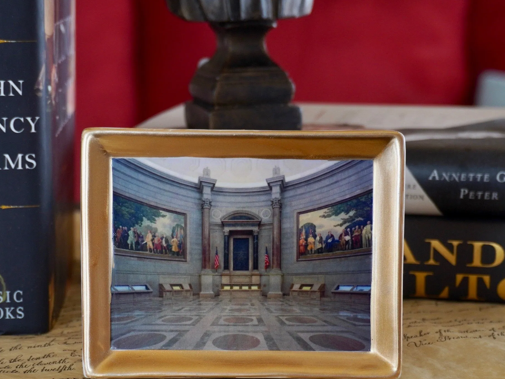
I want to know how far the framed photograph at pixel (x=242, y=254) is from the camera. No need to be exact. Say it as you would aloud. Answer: Forty centimetres.
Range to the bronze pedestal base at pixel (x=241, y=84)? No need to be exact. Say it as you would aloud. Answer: Forty-nine centimetres.
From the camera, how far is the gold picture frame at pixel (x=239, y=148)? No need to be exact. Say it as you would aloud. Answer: Forty centimetres.
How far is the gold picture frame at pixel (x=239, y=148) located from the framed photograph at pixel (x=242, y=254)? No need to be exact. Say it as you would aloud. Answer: Four centimetres.
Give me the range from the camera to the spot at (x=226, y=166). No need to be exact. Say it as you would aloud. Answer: Forty centimetres.
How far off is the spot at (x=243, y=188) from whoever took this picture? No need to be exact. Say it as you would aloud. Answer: Forty centimetres.
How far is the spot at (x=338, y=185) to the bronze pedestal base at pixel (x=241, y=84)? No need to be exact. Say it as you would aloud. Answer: Eleven centimetres.
